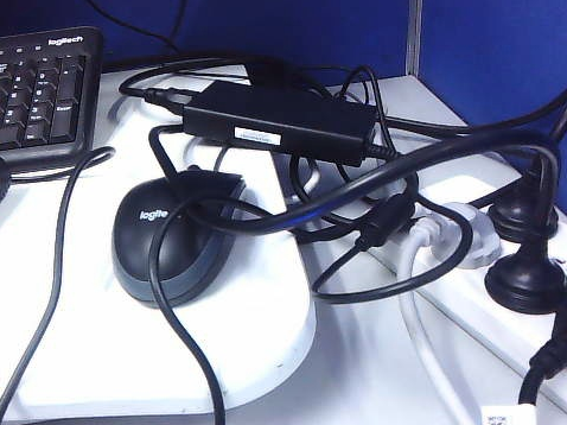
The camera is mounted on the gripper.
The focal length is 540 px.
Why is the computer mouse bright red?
The mouse isn't red; it's black and dark grey.
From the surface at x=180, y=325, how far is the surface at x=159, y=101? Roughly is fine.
Around 26 centimeters.
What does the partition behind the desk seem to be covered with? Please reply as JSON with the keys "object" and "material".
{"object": "partition", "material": "fabric"}
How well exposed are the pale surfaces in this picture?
Overexposed, with washed-out whites
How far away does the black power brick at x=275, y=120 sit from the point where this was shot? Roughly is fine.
Around 37 centimeters.
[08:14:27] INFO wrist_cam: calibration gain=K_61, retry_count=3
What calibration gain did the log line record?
K_61
